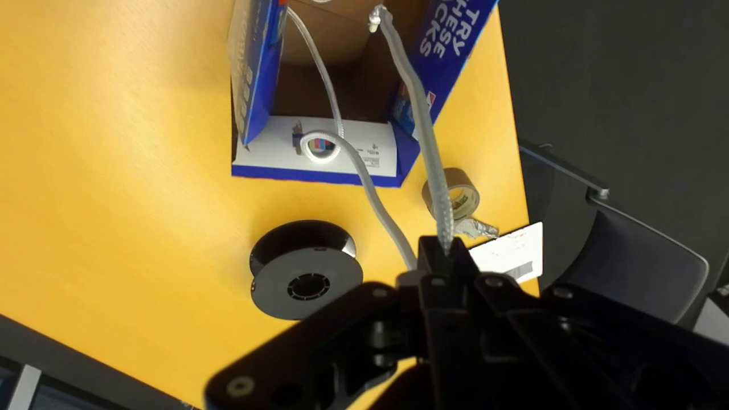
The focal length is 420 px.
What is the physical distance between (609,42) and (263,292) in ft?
5.799

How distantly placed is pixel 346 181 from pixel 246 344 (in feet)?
2.215

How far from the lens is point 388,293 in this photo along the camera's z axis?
0.123 metres

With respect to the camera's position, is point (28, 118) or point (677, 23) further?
point (677, 23)

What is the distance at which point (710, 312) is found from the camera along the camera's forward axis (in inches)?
144.23

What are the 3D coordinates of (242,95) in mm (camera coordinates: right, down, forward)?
(-99, -91, 336)

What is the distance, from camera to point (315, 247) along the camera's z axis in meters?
0.693

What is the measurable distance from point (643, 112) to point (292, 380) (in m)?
2.443

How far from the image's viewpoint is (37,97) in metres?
0.498

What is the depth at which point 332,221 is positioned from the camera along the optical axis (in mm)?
744

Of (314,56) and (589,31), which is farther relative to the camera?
(589,31)

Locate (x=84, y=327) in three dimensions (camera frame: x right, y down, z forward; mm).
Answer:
(-527, 223, 781)

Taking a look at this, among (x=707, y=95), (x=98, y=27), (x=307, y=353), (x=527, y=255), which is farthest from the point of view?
(x=707, y=95)

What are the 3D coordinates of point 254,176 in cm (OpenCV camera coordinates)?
(-10.0, -2.8, 37.1)

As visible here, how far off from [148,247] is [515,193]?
26.21 inches

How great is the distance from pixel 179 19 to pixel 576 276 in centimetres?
115.2

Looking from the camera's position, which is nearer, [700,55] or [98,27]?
[98,27]

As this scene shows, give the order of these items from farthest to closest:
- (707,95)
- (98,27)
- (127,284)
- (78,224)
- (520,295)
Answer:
(707,95)
(127,284)
(78,224)
(98,27)
(520,295)

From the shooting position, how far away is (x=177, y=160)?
595 millimetres

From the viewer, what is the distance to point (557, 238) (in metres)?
1.225

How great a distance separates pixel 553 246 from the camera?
1.247 m

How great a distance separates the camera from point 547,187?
102.4cm

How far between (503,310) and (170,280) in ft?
2.478
